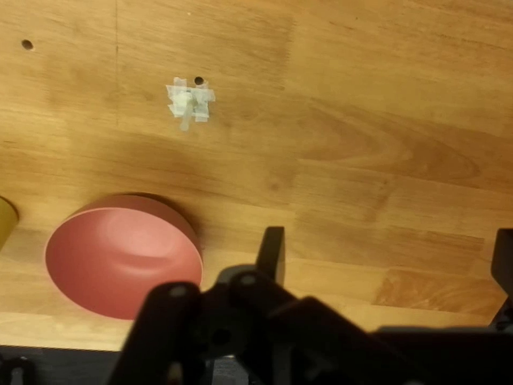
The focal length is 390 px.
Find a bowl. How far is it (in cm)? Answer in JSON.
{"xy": [121, 249], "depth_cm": 50.5}
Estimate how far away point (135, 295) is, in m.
0.507
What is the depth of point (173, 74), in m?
0.404
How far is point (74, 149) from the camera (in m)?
0.434
